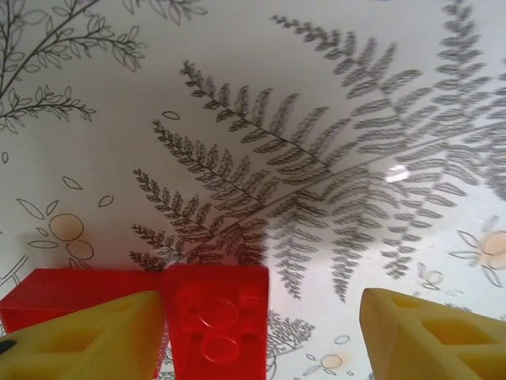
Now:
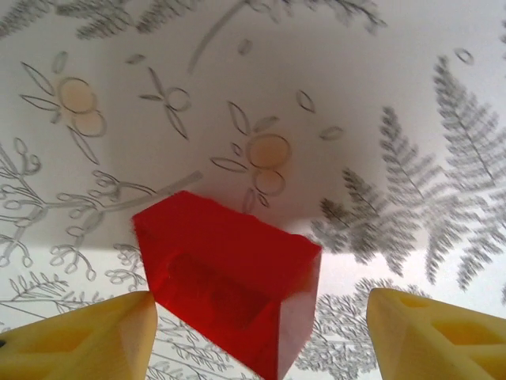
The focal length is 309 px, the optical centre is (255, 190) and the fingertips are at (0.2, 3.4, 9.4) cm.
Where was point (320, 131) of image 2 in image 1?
[95, 201]
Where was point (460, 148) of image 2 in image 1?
[214, 184]
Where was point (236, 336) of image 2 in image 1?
out of view
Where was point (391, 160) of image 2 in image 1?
[164, 208]
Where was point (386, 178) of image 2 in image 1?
[169, 224]
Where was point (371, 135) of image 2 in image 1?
[137, 194]
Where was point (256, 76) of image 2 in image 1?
[25, 175]
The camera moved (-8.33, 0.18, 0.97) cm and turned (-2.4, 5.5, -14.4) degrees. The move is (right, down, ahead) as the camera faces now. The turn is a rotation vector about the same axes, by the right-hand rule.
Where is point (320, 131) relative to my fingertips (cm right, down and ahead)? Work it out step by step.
Same point in image 1: (95, 201)
Lens distortion: small
With the camera's turn undone = (95, 201) rotated by (2.4, -5.5, 14.4) degrees = (59, 142)
Shift in x = 59 - 320 = -261 px
Pixels from centre = 59 - 255 = -196 px
Depth = (focal length * move right - pixels from centre * move ahead) / shift = (309 * (-8.33) - (-196) * 0.97) / (-261) = (-2573.97 - (-190.12)) / (-261) = -2383.85 / (-261) = 9.1 cm
Right of the camera = (x - centre x) * depth / focal length = (320 - 255) * 9.1 / 309 = 1.9 cm
Down from the camera = (y - centre y) * depth / focal length = (131 - 190) * 9.1 / 309 = -1.7 cm
Offset = (right, down, depth) - fingertips = (1.9, -1.7, 9.1) - (0.2, 3.4, 9.4) = (1.7, -5.1, -0.3) cm
Would the fingertips close on that exact spot? no
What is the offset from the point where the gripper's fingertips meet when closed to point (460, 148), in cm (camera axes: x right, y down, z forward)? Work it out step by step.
Same point in image 1: (214, 184)
Lens distortion: small
With the camera's turn undone = (214, 184) rotated by (2.4, -5.5, 14.4) degrees = (188, 157)
Shift in x = 188 - 460 = -272 px
Pixels from centre = 188 - 255 = -67 px
Depth = (focal length * move right - pixels from centre * move ahead) / shift = (309 * (-8.33) - (-67) * 0.97) / (-272) = (-2573.97 - (-64.99)) / (-272) = -2508.98 / (-272) = 9.2 cm
Right of the camera = (x - centre x) * depth / focal length = (460 - 255) * 9.2 / 309 = 6.1 cm
Down from the camera = (y - centre y) * depth / focal length = (148 - 190) * 9.2 / 309 = -1.3 cm
Offset = (right, down, depth) - fingertips = (6.1, -1.3, 9.2) - (0.2, 3.4, 9.4) = (5.9, -4.7, -0.2) cm
Would the fingertips close on that exact spot? no
